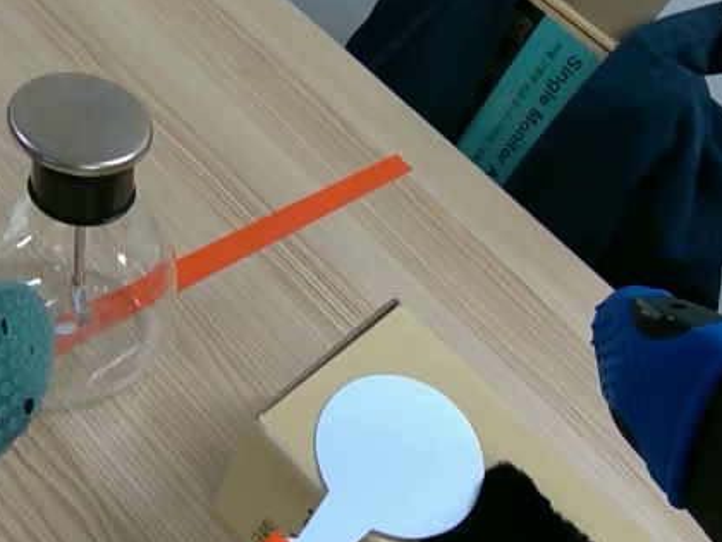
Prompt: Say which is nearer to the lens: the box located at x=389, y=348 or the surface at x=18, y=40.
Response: The box located at x=389, y=348

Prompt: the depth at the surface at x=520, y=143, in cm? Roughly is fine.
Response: 63 cm

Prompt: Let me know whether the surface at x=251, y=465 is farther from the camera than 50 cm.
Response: Nope

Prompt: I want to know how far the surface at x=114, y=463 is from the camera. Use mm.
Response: 331 mm

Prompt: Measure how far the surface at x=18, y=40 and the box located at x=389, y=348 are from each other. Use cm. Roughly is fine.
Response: 38 cm

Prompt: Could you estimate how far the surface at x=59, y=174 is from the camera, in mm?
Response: 247 mm

